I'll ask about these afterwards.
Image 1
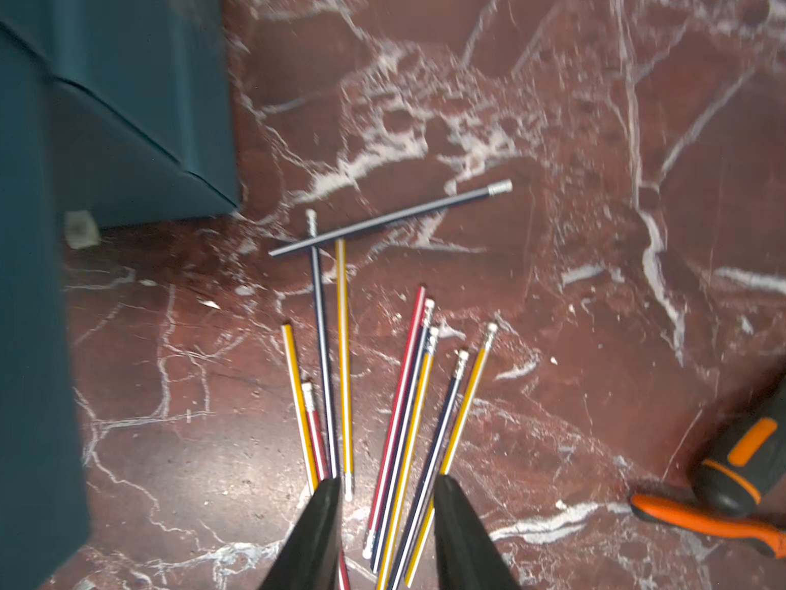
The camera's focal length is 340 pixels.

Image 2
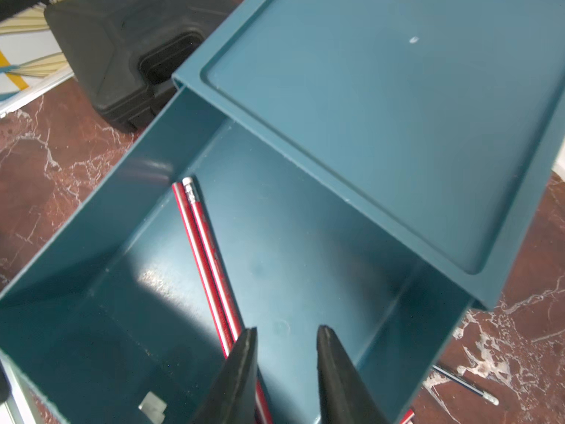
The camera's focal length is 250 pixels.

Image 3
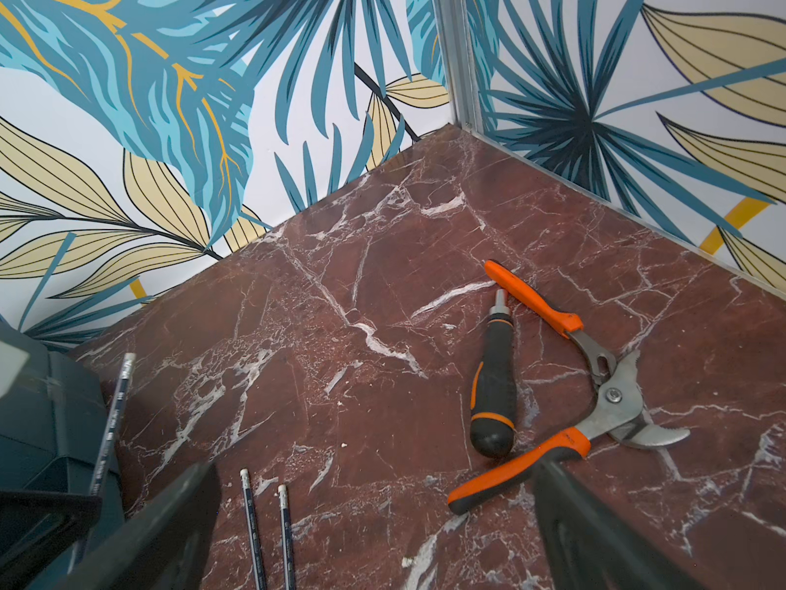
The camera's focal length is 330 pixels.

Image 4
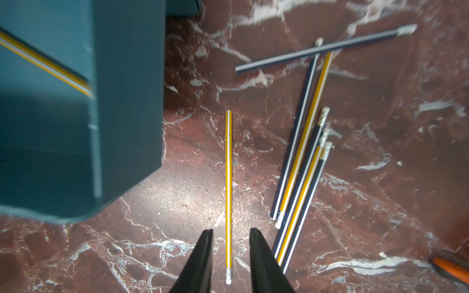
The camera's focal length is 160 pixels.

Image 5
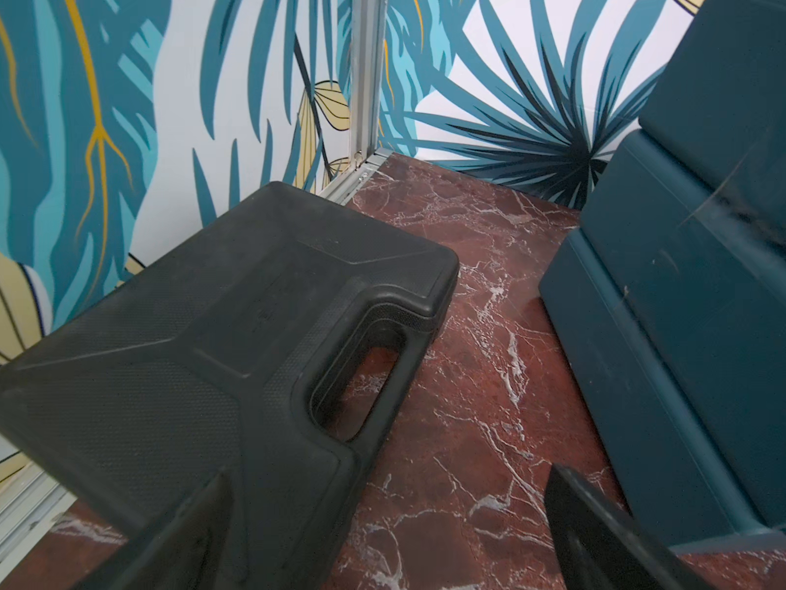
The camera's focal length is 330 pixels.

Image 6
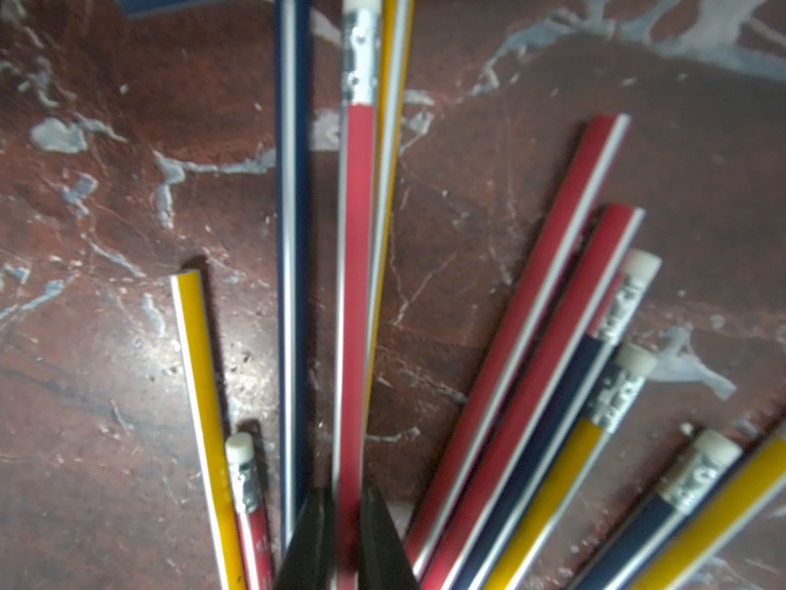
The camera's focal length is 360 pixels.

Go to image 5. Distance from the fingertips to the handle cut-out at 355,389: 153 mm.
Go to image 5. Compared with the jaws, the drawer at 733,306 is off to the right.
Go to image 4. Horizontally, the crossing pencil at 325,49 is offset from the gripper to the right.
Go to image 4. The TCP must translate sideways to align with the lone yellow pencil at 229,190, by 3 mm left.
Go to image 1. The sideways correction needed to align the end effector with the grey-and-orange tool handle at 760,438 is 258 mm right.
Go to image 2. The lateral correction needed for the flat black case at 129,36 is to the left.
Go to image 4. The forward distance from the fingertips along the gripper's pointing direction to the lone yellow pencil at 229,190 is 85 mm.
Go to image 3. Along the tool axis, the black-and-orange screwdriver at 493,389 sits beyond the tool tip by 142 mm.
